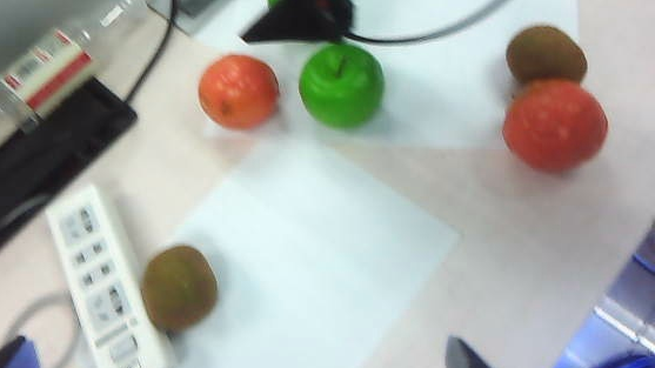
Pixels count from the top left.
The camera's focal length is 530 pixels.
Along the gripper's pointing direction, how far is the fingertip plane from the apple at 342,85?

14.6 in

how far forward along the approach axis is the kiwi at 180,286 relative to the finger tips

9.9 in

Where's the kiwi at 180,286 relative to the claw, left or right?

left

How far is the orange at 555,124 beyond where the jaws currently end, along the gripper axis?

11.9 in

For the next grasp on the orange at 555,124, shift left or shift right?

right

By how much, and which way, is the apple at 342,85 off to the side of the gripper?

right 2.1 in

